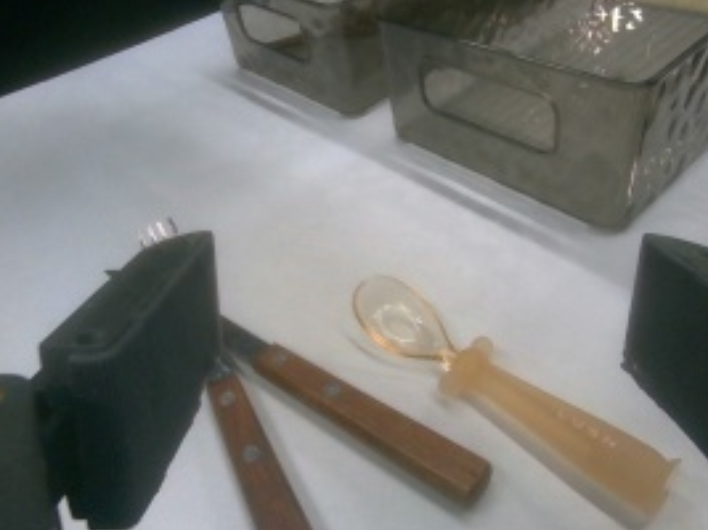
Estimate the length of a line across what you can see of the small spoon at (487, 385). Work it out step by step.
Real span ≈ 13.6 cm
Endpoints: (354, 298), (662, 500)
Span in pixels = √((662 - 354)² + (500 - 298)²) = 368 px
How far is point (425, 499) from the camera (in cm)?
18.6
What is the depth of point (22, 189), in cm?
37.1
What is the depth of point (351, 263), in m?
0.276
